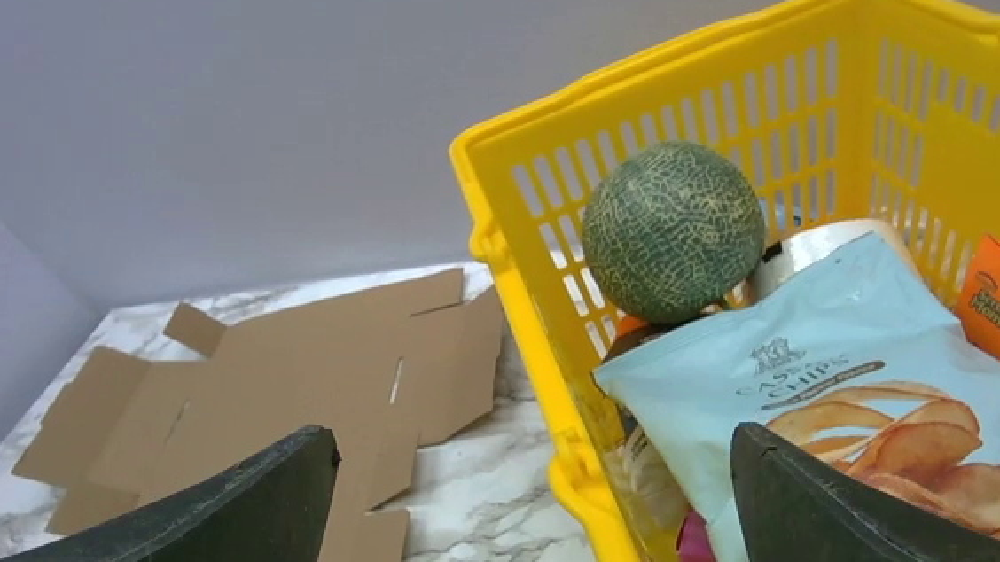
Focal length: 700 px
- The glossy chip bag seen at x=820, y=385, left of the hand or right of it?
- For alignment with the glossy chip bag seen at x=820, y=385, the direction of travel is right.
- How far ahead of the fingertips, along the approach axis, is the glossy chip bag seen at x=820, y=385? A rough figure will do.
- The gripper's remaining advance to be level with the glossy chip bag seen at x=820, y=385 is 12 cm.
